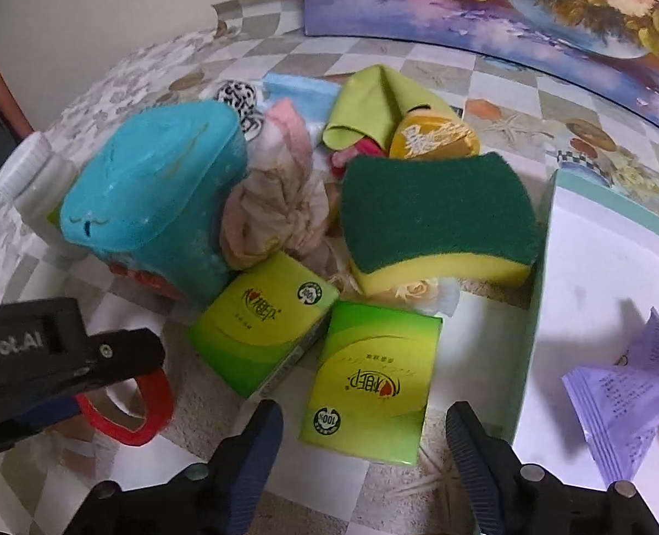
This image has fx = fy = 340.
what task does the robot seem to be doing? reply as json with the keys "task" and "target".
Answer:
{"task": "reaching to pick up an item, maybe to put it in the tray", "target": "green and yellow packet between the gripper fingers"}
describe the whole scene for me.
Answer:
a robot gripper is reaching over a table with a checkered, seashell-patterned cover. there's a clutter of household stuff on it, like a teal container, a sponge, crumpled cloths and small green packets. a pale tray with a purple wrapper sits on the right, and part of a colorful painting shows at the top.
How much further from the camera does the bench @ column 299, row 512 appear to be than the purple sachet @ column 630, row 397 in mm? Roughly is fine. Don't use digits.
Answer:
Thirty-three millimetres
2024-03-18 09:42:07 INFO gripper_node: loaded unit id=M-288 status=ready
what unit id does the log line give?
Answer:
it's M-288
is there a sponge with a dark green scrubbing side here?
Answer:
yes, there's a sponge with a dark green side and a yellow side.
